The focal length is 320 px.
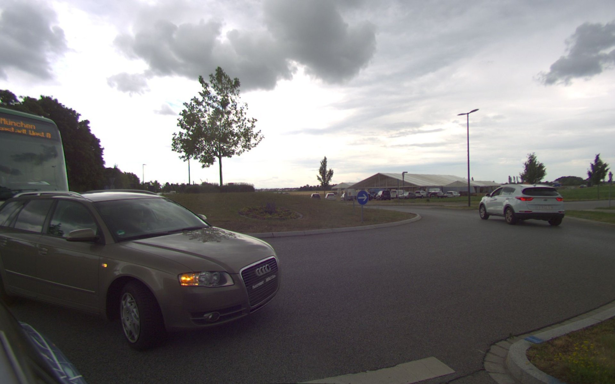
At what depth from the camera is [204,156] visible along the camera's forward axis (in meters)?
19.3

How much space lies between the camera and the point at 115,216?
454 cm

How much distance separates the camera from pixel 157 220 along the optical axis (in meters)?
4.40

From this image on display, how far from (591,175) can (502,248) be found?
2036 inches

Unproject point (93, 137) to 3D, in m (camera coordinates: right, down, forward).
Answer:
(-33.42, -8.37, 51.03)

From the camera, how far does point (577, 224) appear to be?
13.4 m

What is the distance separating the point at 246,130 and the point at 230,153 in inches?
73.5

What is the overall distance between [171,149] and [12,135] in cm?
1319

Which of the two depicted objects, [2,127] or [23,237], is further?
[2,127]

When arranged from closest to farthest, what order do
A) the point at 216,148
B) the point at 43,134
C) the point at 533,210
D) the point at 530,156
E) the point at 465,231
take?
the point at 43,134, the point at 465,231, the point at 533,210, the point at 216,148, the point at 530,156

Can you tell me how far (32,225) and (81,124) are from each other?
2257 inches

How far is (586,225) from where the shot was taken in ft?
41.6

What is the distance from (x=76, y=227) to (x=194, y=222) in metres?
1.41

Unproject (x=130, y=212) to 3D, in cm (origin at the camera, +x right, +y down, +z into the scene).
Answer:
(-239, 28, 444)

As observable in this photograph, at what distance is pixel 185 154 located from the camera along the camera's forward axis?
21.9 meters

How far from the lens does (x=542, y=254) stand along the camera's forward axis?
6.83m

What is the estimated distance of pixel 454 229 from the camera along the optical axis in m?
11.2

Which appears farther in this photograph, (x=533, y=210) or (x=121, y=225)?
(x=533, y=210)

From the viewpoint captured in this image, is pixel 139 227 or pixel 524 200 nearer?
pixel 139 227

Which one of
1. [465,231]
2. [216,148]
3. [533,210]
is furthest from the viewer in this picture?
[216,148]

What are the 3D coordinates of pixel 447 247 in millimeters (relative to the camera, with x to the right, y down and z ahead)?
(3536, 1346, 7809)

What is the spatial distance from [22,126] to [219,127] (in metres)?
14.1

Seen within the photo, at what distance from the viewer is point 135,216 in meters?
4.46
